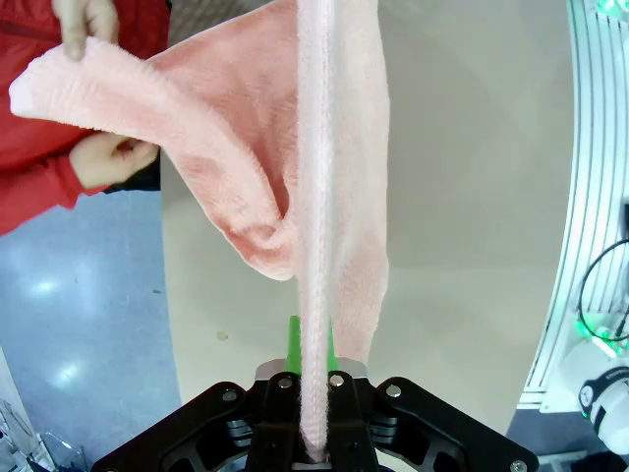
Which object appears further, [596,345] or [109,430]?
[109,430]

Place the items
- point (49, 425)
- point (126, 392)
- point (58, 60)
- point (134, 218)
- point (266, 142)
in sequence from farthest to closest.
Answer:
point (49, 425), point (126, 392), point (134, 218), point (266, 142), point (58, 60)

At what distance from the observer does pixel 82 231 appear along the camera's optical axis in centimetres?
168.0

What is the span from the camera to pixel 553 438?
152.0 cm

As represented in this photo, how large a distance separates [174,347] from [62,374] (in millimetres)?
2292

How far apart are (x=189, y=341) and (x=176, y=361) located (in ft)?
0.20

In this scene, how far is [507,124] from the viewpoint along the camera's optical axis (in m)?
0.40

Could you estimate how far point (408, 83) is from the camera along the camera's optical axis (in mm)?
417

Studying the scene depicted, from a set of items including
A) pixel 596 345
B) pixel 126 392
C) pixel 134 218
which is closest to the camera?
pixel 596 345

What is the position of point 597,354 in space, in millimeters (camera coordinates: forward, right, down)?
(502, 540, 215)

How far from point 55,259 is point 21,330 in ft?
3.20

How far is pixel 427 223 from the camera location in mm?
452

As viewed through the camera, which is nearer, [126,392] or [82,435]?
[126,392]

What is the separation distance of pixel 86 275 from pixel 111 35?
1.87 m

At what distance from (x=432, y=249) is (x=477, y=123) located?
0.581ft

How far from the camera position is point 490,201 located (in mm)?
428

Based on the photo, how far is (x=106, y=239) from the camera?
1.65 m

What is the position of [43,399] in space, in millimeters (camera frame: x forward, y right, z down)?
(2210, -2317, 1355)

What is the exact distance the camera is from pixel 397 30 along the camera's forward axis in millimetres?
403

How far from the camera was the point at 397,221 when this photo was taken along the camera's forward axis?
46.0 cm

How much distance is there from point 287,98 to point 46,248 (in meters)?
2.16

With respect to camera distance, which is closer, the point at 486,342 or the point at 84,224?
the point at 486,342

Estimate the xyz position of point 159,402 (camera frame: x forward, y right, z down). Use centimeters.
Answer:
(183.4, -91.4, 95.3)
